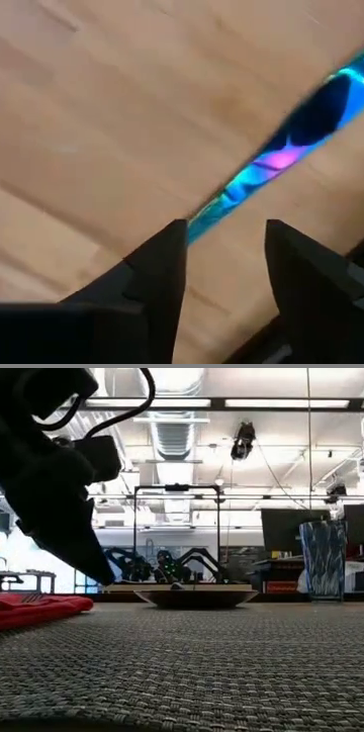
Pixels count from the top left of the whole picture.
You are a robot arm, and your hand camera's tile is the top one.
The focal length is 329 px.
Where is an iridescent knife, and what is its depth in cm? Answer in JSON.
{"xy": [337, 86], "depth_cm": 14.1}
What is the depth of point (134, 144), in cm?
15.7
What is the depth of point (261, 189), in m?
0.165
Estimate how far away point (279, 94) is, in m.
0.144
